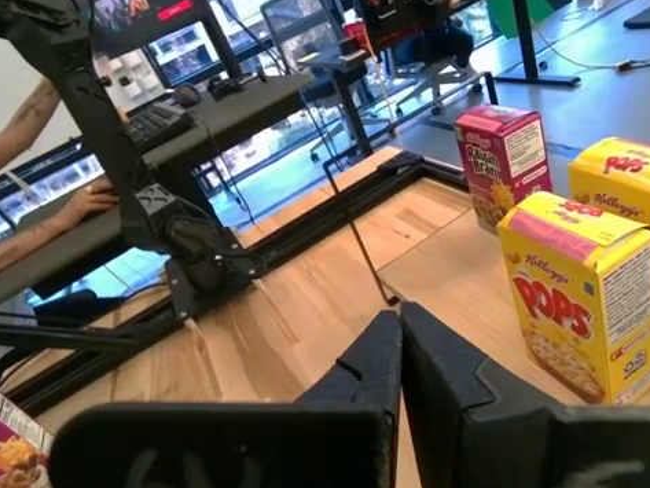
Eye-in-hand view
the spot at pixel (x=22, y=450) / the spot at pixel (x=443, y=47) distance (metres)	3.115
viewer distance to the spot at pixel (x=522, y=436) (metres)	0.042
the spot at pixel (x=184, y=22) ↔ the spot at pixel (x=2, y=462) distance (metres)	0.907
the spot at pixel (x=443, y=47) vs the spot at pixel (x=546, y=66) nearer camera	spot at pixel (x=443, y=47)
estimated 3D distance, the spot at pixel (x=546, y=66) to the spot at pixel (x=522, y=436) (metres)	4.280
